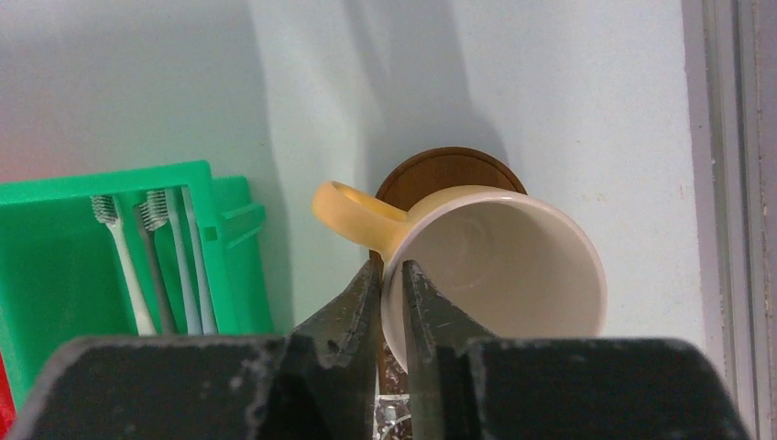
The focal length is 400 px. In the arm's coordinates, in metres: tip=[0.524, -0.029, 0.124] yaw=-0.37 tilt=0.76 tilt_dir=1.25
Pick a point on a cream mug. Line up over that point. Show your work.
Cream mug: at (503, 252)
Going straight down, the gripper lands at: (399, 225)
Error right in the picture ~ 0.053 m
Error up in the picture ~ -0.003 m
Picture right, in the arm's axes = (cos(yaw), sin(yaw)) = (cos(-0.37), sin(-0.37)) = (0.932, -0.362)
Picture up, in the arm's axes = (-sin(yaw), cos(yaw)) = (0.362, 0.932)
Move = error right * picture right + error up * picture up = 0.053 * (0.932, -0.362) + (-0.003) * (0.362, 0.932) = (0.048, -0.022) m
New position = tip + move = (0.524, -0.029) + (0.048, -0.022) = (0.572, -0.051) m
Distance to move = sqrt(0.048**2 + (-0.022)**2) = 0.053 m
Already lined up (within 0.02 m)? 0.053 >= 0.02, so no
